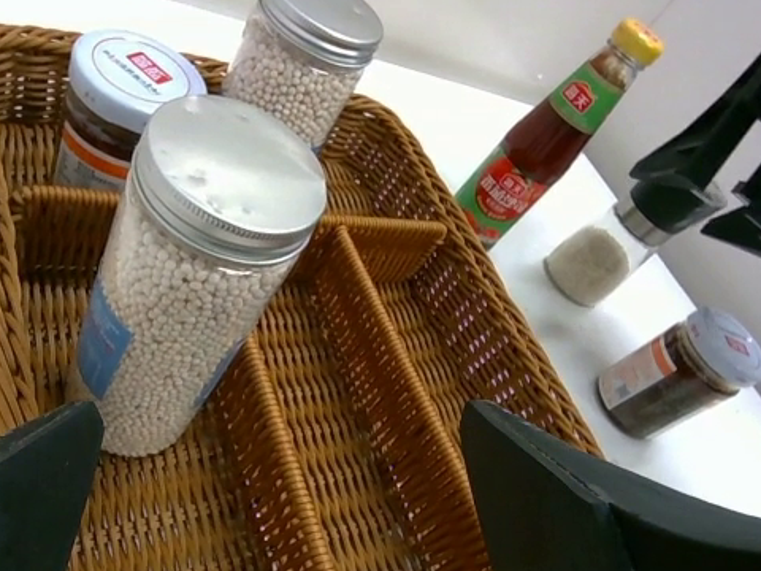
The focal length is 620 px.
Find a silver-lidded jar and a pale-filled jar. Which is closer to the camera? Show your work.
Silver-lidded jar: at (297, 51), depth ≈ 26.6 cm
Pale-filled jar: at (200, 267), depth ≈ 17.9 cm
Compare the depths: 17.9 < 26.6
Answer: pale-filled jar
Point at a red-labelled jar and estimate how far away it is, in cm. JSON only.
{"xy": [122, 99], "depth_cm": 26.1}
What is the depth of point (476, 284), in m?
0.386
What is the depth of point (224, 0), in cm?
57.2
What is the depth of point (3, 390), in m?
0.211
